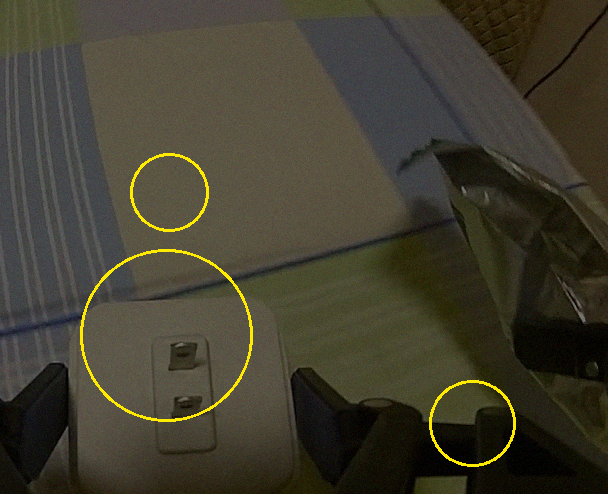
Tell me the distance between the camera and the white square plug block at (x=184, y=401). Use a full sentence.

The scene depth at the white square plug block at (x=184, y=401) is 12.7 cm.

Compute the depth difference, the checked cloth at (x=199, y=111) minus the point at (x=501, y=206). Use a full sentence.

The range offset of the checked cloth at (x=199, y=111) beyond the point at (x=501, y=206) is 11.5 cm.

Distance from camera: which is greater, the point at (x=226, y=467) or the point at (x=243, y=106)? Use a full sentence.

Between the point at (x=226, y=467) and the point at (x=243, y=106), the more distant from the lens is the point at (x=243, y=106).

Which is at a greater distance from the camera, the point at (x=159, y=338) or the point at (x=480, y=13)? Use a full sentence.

Seen from the camera, of the point at (x=159, y=338) and the point at (x=480, y=13) the further one is the point at (x=480, y=13).

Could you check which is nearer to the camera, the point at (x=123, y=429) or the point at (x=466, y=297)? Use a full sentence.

Comparing how far the point at (x=123, y=429) and the point at (x=466, y=297) are from the camera, the nearer is the point at (x=123, y=429).

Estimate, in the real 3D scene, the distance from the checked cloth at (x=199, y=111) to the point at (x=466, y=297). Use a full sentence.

Going straight from the checked cloth at (x=199, y=111) to the point at (x=466, y=297) covers 17.1 cm.

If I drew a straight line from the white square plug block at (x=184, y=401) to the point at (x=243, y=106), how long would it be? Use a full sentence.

The white square plug block at (x=184, y=401) and the point at (x=243, y=106) sit about 20.6 cm from each other.

